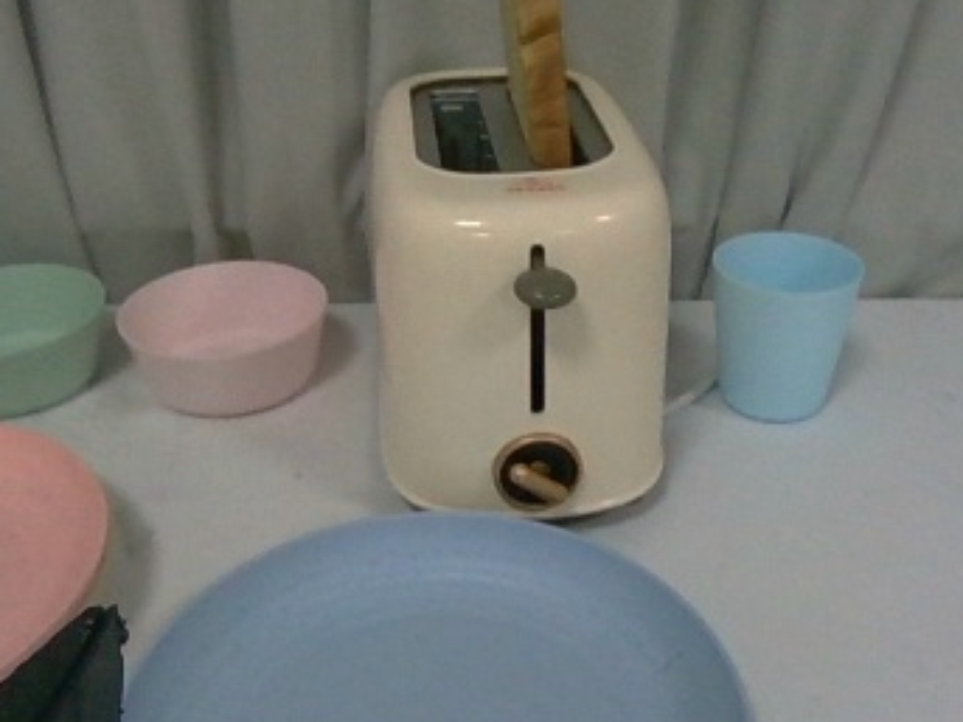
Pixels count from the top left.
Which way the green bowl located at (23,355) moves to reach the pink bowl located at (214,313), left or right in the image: right.
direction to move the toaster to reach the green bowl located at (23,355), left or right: left
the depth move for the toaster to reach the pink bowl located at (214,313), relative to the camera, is farther
